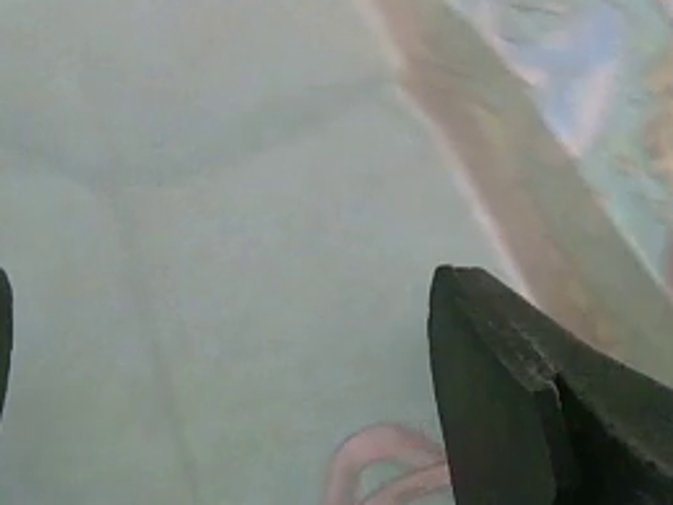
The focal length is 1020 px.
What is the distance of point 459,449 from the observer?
0.132m

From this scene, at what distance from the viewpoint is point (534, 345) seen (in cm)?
11.1

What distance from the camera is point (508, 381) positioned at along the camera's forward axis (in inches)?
4.17

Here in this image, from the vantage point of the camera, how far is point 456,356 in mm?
132
